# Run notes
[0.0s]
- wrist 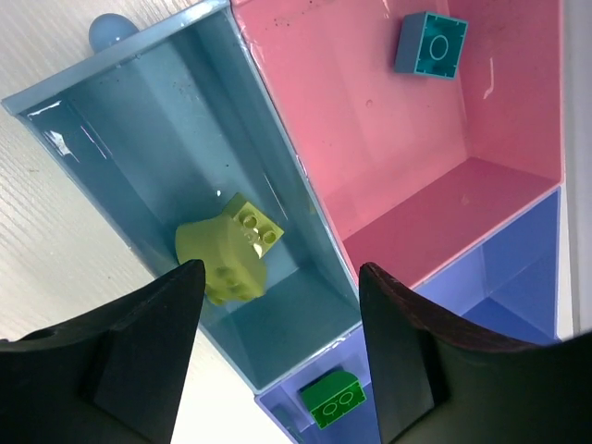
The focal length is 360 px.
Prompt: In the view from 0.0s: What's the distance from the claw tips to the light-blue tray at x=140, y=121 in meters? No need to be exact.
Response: 0.11 metres.

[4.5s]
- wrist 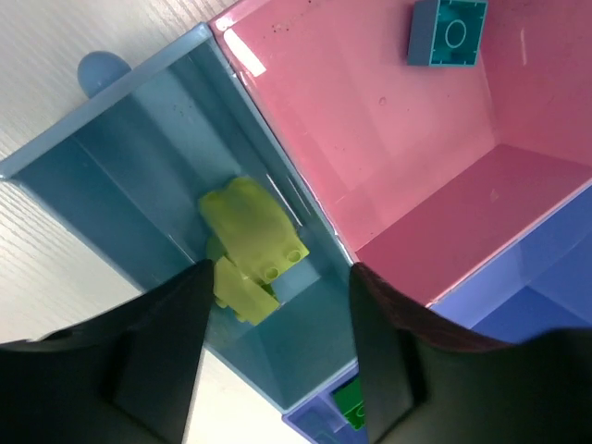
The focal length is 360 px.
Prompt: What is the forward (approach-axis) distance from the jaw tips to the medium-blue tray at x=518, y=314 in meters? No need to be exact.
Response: 0.06 metres.

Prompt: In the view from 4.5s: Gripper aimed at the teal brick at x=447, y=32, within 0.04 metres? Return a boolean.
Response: False

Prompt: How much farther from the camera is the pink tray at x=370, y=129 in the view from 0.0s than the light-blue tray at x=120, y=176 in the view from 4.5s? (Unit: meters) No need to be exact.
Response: 0.06 metres.

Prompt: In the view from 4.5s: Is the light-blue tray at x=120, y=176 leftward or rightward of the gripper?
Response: Left.

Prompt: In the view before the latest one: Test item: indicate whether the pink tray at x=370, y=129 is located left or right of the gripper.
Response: Right.

